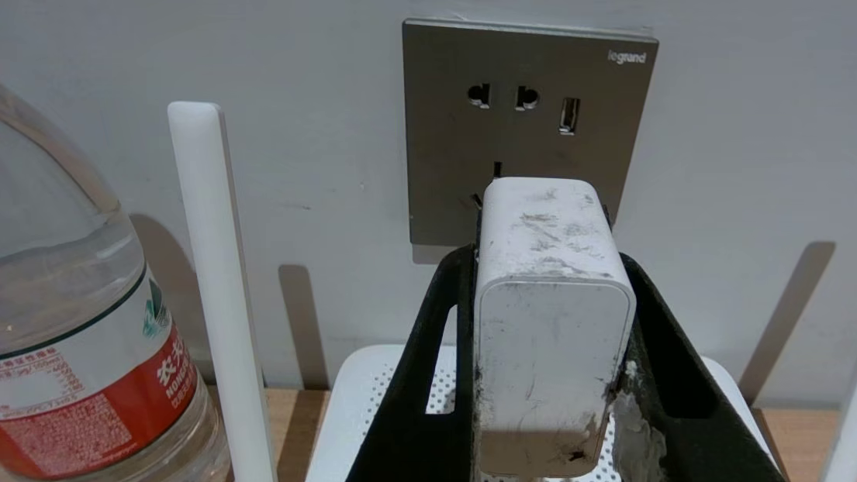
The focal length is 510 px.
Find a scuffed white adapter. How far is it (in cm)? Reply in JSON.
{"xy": [552, 326], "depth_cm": 9.8}
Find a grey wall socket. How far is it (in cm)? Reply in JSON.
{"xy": [528, 115], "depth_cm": 18.4}
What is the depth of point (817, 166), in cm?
20.7
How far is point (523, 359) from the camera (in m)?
0.102
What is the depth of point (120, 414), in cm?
16.5
